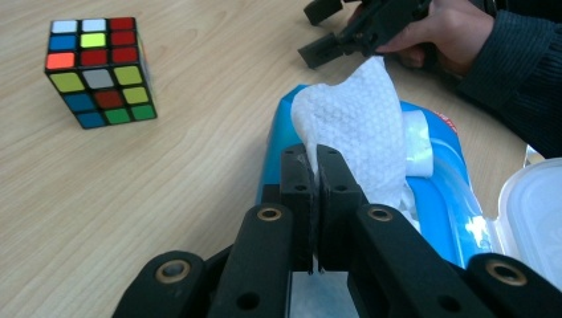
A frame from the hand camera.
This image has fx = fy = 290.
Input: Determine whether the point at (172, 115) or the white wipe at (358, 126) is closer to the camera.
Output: white wipe at (358, 126)
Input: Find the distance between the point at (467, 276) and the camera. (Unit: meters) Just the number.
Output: 0.058
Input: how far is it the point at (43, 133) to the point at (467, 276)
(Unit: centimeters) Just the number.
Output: 27.3
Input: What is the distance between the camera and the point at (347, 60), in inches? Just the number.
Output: 12.4
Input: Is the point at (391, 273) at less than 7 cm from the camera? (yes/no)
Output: Yes
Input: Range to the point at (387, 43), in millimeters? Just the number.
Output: 265
